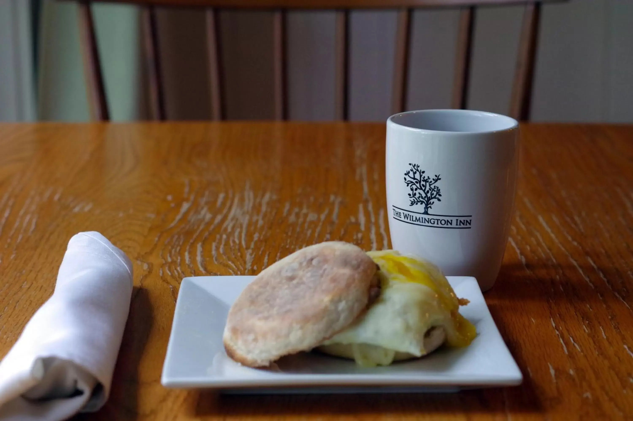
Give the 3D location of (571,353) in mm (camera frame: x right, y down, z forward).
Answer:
(163, 91, 417)

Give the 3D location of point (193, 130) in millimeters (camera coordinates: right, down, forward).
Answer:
(-195, -127, 1034)

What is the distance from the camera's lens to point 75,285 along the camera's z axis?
0.42 meters

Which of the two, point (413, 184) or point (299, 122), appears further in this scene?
point (299, 122)

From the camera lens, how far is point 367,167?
0.87 m

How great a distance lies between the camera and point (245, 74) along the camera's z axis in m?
2.07

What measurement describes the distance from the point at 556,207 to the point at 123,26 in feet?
4.77

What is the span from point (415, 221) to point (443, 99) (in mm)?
1639

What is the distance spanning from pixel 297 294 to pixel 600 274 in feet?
0.99

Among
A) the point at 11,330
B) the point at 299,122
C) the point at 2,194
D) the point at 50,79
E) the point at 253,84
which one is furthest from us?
the point at 253,84

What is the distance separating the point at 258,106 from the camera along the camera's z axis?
2123 mm

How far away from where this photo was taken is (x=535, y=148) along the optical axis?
0.94 metres

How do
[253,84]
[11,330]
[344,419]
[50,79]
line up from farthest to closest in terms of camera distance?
[253,84]
[50,79]
[11,330]
[344,419]

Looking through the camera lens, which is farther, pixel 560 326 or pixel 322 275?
pixel 560 326

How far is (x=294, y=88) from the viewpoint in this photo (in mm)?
2100

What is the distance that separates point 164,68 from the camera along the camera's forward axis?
1.98 metres

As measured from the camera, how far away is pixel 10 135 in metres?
1.00

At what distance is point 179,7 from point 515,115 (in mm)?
626

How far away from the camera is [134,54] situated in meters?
1.82

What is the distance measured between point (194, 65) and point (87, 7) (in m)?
0.89

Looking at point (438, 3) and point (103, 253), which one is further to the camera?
point (438, 3)

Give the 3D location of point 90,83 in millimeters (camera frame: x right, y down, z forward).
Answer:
(-399, -224, 1154)

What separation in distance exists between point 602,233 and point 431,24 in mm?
1457
